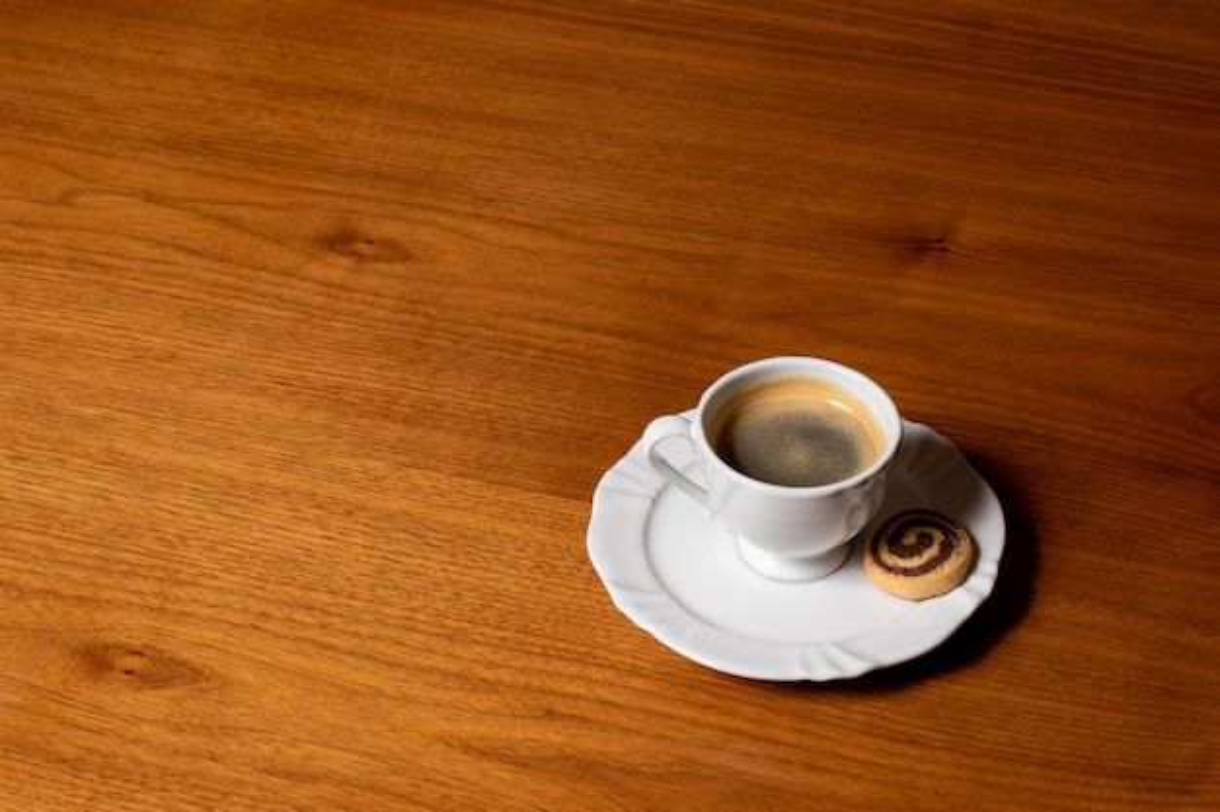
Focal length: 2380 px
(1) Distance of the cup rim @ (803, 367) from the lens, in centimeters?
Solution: about 78.6 cm
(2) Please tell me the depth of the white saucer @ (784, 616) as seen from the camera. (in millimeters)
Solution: about 761 mm
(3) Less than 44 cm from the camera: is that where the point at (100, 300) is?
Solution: no
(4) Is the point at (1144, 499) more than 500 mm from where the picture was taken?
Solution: yes
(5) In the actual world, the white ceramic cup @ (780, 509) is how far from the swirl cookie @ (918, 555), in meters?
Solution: about 0.054 m
